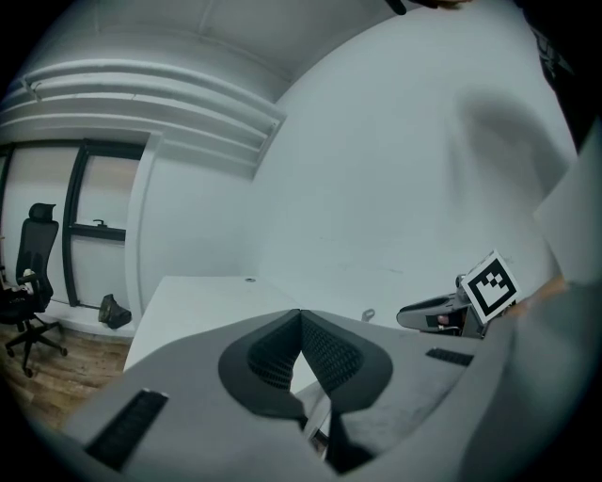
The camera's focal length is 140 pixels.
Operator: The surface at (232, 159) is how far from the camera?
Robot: 121.3 centimetres
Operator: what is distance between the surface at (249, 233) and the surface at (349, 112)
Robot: 111.7 centimetres
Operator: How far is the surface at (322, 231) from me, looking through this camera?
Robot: 56.7 centimetres
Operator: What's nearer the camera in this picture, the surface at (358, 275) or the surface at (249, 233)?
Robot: the surface at (358, 275)
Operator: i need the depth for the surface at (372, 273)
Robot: 39.4 centimetres
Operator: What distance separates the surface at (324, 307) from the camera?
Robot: 51.3 centimetres
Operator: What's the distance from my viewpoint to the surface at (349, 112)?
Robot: 49.6 centimetres
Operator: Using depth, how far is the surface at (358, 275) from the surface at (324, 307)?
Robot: 19.4 centimetres
